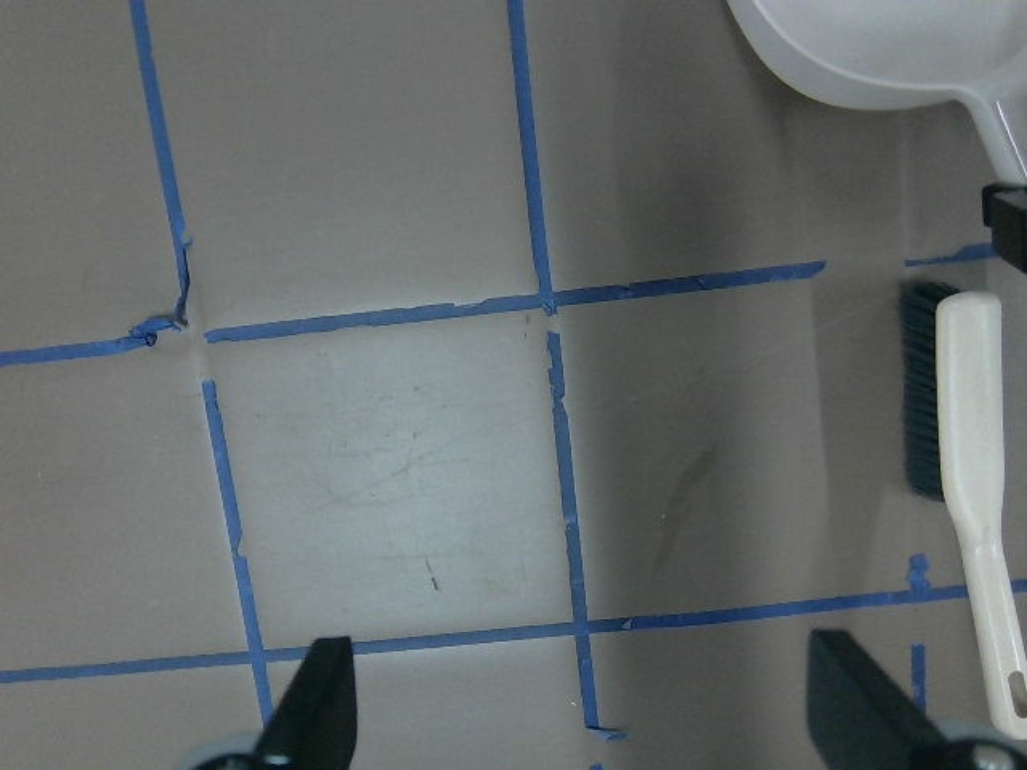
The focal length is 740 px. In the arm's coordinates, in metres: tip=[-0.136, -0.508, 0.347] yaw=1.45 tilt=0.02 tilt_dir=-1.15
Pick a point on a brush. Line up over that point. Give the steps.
Brush: at (950, 324)
Where the gripper would land: (550, 406)
Error right in the picture: about 0.238 m
Error up in the picture: about 0.052 m
Picture right, in the arm's axes = (cos(yaw), sin(yaw)) = (cos(1.45), sin(1.45)) = (0.121, 0.993)
Picture up, in the arm's axes = (-sin(yaw), cos(yaw)) = (-0.993, 0.121)
Move = error right * picture right + error up * picture up = 0.238 * (0.121, 0.993) + 0.052 * (-0.993, 0.121) = (-0.023, 0.243) m
New position = tip + move = (-0.136, -0.508) + (-0.023, 0.243) = (-0.159, -0.265) m
Distance to move = sqrt((-0.023)^2 + 0.243^2) = 0.244 m
Lined up before moving (within 0.02 m)? 0.244 >= 0.02, so no
